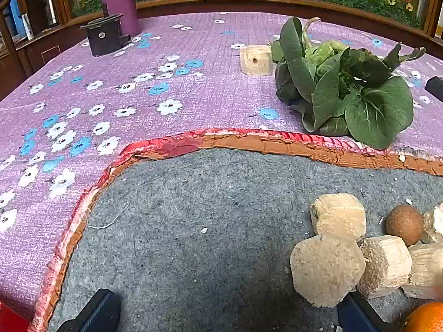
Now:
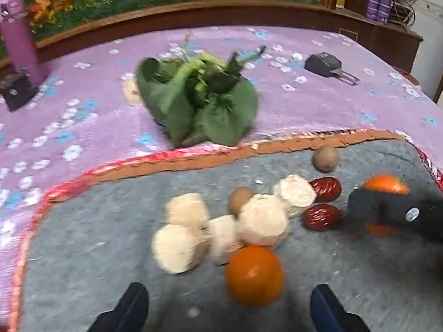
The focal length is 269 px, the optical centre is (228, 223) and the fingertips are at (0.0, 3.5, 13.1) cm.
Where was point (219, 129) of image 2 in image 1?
[362, 126]
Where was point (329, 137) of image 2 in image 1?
out of view
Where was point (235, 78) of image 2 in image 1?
[389, 73]
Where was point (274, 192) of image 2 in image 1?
[431, 220]
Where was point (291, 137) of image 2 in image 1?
[434, 159]
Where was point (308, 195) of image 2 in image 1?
out of view
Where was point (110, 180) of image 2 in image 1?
[226, 148]
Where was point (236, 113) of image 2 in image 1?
[386, 113]
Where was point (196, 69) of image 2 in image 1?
[345, 49]
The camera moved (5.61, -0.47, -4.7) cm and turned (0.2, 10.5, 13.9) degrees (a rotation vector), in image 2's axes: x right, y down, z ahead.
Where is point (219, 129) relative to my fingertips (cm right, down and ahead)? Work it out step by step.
In image 1: (362, 126)
Lens distortion: too large to triangulate
Depth by eye: about 23.0 cm
Right of the camera: about -0.8 cm
Down from the camera: about -8.4 cm
From the fingertips = (right, down, depth) - fingertips = (-0.8, -8.4, 23.0) - (0.0, 3.5, 13.1) = (-0.8, -11.9, 9.9) cm
Between the fingers? no
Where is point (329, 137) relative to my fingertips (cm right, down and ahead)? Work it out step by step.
In image 1: out of view, so can't triangulate
Depth by eye: about 23.5 cm
Right of the camera: about 9.6 cm
Down from the camera: about -8.2 cm
From the fingertips = (right, down, depth) - fingertips = (9.6, -8.2, 23.5) - (0.0, 3.5, 13.1) = (9.6, -11.7, 10.4) cm
Between the fingers? no
